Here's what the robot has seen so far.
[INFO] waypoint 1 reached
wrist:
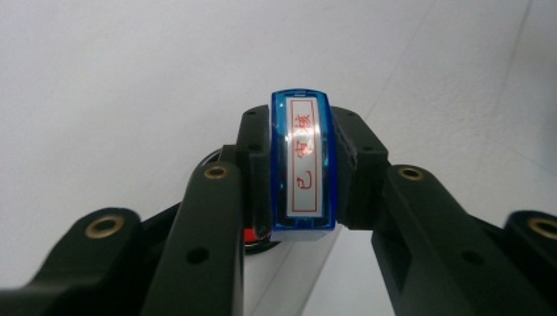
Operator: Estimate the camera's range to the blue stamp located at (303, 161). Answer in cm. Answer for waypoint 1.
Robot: Approx. 8.2 cm
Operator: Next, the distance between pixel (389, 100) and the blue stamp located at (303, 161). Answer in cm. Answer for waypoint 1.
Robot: Approx. 18.0 cm
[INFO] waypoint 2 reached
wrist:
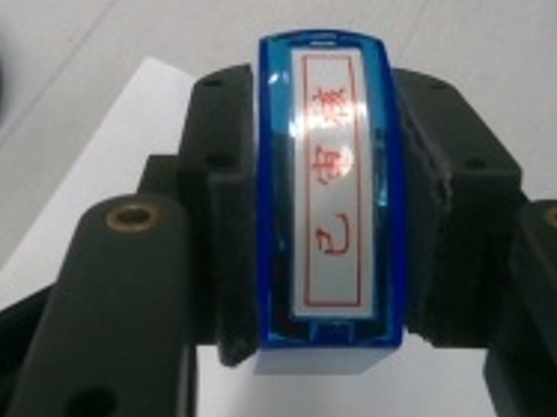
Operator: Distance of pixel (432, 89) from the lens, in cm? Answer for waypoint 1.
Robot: Approx. 24.6 cm
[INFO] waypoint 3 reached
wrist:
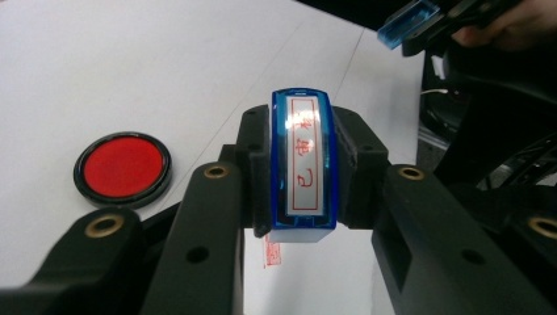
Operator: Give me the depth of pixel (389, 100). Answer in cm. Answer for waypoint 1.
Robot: Approx. 23.4 cm
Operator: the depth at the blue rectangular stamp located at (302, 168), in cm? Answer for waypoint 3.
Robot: Approx. 8.1 cm
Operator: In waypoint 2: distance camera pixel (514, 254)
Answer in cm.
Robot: Approx. 7.9 cm
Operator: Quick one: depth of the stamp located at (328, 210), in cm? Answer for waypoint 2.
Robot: Approx. 8.3 cm
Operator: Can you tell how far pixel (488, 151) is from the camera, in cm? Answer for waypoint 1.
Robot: Approx. 22.4 cm
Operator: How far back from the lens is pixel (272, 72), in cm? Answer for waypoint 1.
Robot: Approx. 23.1 cm
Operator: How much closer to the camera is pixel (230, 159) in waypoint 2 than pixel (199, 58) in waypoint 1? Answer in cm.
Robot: 14.5 cm
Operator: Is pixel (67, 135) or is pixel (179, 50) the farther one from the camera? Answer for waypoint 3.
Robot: Pixel (179, 50)
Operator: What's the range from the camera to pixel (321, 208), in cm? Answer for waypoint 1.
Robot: Approx. 8.4 cm
